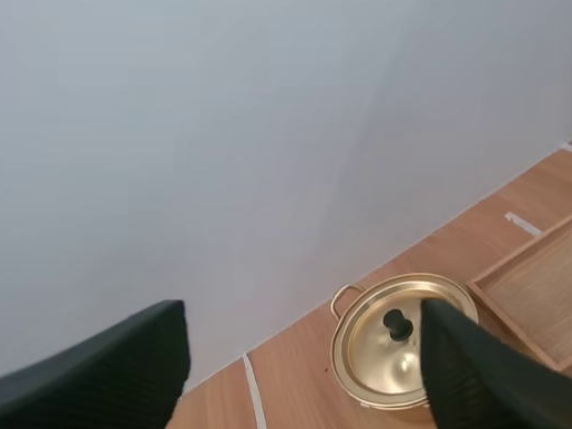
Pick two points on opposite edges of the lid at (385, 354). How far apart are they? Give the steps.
Actual span ≈ 16.8 cm
Endpoints: (357, 399), (436, 275)
Span in pixels = √((436 - 357)² + (399 - 275)²) = 147 px
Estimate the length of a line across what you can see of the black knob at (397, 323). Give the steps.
Actual span ≈ 3.4 cm
Endpoints: (390, 310), (405, 338)
Span in pixels = √((405 - 390)² + (338 - 310)²) = 32 px
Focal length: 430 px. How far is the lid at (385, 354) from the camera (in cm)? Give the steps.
Distance from the camera = focal length · actual span / span in pixels = 430 · 16.8 / 147 = 49.1 cm
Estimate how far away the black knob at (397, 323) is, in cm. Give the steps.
Distance from the camera = focal length · actual span / span in pixels = 430 · 3.4 / 32 = 45.7 cm
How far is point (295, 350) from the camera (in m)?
0.625
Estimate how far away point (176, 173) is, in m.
0.516
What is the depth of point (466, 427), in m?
0.080
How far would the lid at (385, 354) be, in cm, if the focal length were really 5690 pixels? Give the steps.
Distance from the camera = focal length · actual span / span in pixels = 5690 · 16.8 / 147 = 650.3 cm
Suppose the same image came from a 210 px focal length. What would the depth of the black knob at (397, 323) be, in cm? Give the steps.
Distance from the camera = focal length · actual span / span in pixels = 210 · 3.4 / 32 = 22.3 cm
